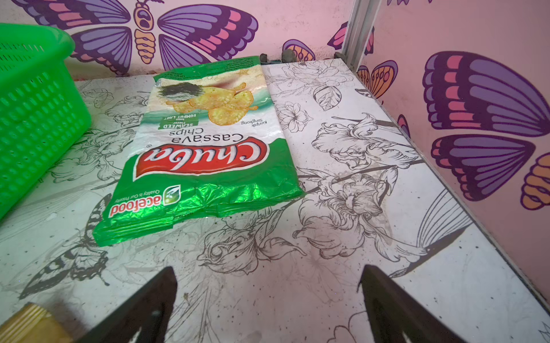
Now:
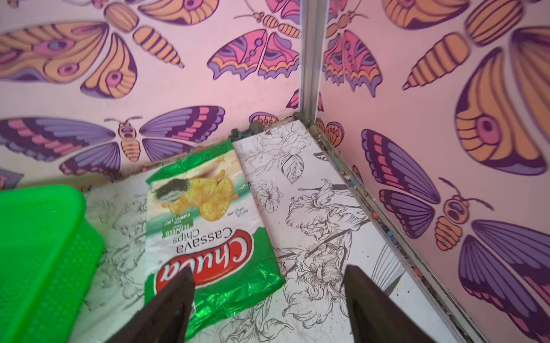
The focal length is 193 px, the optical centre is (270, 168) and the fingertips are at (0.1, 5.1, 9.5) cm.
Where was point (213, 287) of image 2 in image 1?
[209, 178]
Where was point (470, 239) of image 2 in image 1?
out of view
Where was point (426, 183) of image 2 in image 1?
[530, 105]
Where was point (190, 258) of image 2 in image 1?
[186, 149]
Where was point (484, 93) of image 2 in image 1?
out of view
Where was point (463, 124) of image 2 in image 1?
out of view
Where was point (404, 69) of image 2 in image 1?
out of view
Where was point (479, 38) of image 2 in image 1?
out of view
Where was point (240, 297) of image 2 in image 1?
[241, 199]
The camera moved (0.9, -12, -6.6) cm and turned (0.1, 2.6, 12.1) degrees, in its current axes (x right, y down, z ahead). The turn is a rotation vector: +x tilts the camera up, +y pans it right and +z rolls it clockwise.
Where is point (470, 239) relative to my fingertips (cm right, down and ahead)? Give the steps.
In image 1: out of view, so can't triangulate
Estimated depth ~ 22.3 cm
Right of the camera ~ 23.2 cm
Down from the camera ~ 7.8 cm
Offset = (right, down, depth) - fingertips = (23.2, 7.8, 22.3) - (0.1, 5.1, 9.5) = (23.1, 2.7, 12.8) cm
Is that point where the fingertips would close? no
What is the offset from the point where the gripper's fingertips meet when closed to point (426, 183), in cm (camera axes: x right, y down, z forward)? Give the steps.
In image 1: (530, 105)
Lens distortion: small
Corrected for the turn = (530, 105) rotated by (-0.1, -2.6, -12.1) degrees = (489, 60)
Parallax in y = 60 - 183 = -123 px
Pixels from centre = 60 - 168 = -108 px
Depth = (focal length * move down - pixels from centre * move ahead) / parallax = (193 * (-12) - (-108) * (-6.6)) / (-123) = (-2316 - 712.8) / (-123) = -3028.8 / (-123) = 24.6 cm
Right of the camera = (x - centre x) * depth / focal length = (426 - 270) * 24.6 / 193 = 19.9 cm
Down from the camera = (y - centre y) * depth / focal length = (183 - 168) * 24.6 / 193 = 1.9 cm
Offset = (right, down, depth) - fingertips = (19.9, 1.9, 24.6) - (0.1, 5.1, 9.5) = (19.8, -3.2, 15.1) cm
Is that point where the fingertips would close? no
